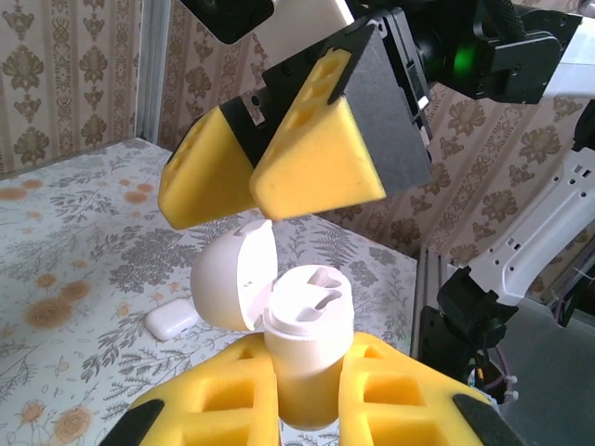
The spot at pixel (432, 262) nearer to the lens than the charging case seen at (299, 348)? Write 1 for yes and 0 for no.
0
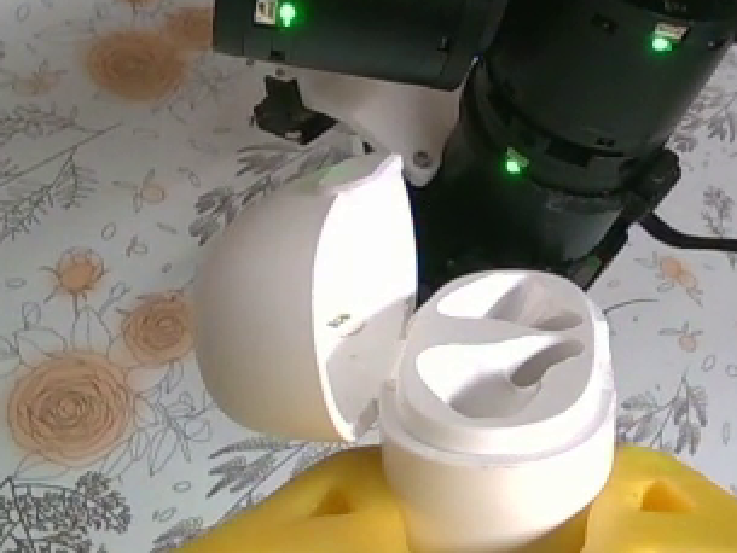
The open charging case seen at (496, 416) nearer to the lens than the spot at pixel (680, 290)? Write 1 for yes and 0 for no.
1
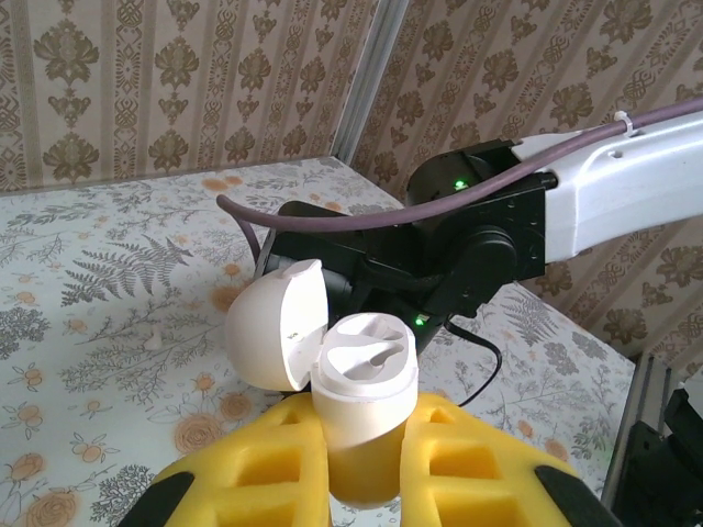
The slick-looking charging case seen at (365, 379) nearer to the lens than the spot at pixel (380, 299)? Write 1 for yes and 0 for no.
1
